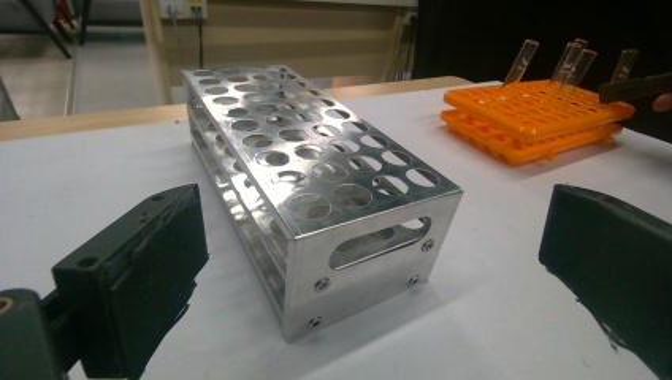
**Question:** Determine the physical width of the aluminium rack at column 317, row 167. Answer in millimeters. No need to be exact.
**Answer:** 124 mm

**Question:** How far does the camera sit from the aluminium rack at column 317, row 167? Answer in millimeters. No need to be exact.
**Answer:** 191 mm

